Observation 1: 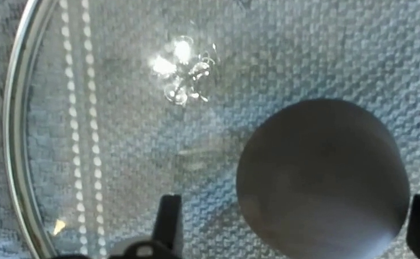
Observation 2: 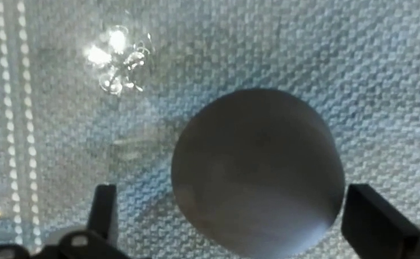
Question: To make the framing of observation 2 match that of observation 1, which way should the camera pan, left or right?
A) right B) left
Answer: B)

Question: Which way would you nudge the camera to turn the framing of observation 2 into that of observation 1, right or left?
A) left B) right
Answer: A)

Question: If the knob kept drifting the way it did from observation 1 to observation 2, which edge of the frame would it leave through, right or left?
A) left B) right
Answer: A)

